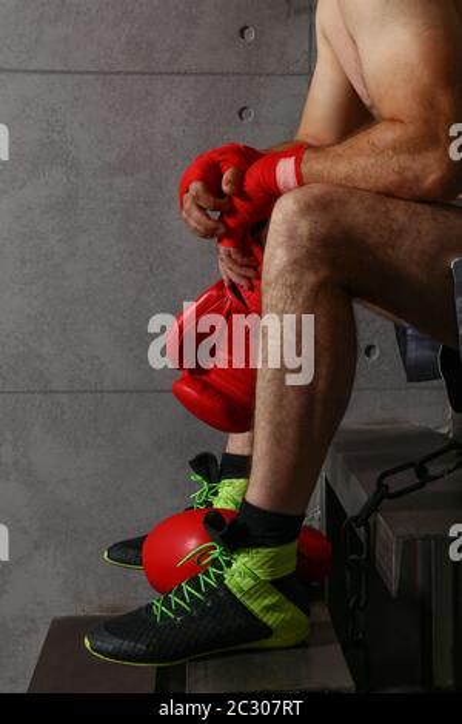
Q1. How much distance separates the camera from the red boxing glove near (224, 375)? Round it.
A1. Depth: 78 in.

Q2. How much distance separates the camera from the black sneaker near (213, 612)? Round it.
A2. Depth: 66 in.

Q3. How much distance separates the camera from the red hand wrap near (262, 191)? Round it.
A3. Depth: 71 in.

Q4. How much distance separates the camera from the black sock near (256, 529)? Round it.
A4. Depth: 66 in.

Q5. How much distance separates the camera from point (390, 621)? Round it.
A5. Depth: 84 in.

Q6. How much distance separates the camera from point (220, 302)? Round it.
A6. Depth: 79 in.

